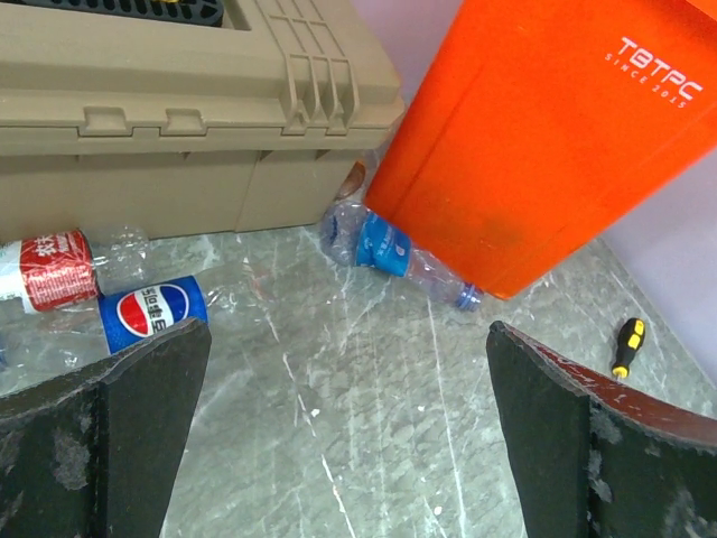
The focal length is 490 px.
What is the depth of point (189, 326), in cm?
13.4
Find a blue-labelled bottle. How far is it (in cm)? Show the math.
Pixel: (362, 241)
Endpoints: (325, 216), (449, 303)
Span in the image = sqrt((449 - 325)^2 + (303 - 216)^2) = 151 px
Actual span: about 17.7 cm
Distance = focal length * actual span / span in the image = 490 * 17.7 / 151 = 57.4 cm
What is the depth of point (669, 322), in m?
0.792
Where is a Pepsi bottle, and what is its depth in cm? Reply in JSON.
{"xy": [68, 336], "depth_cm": 38.6}
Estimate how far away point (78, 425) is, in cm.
8.2
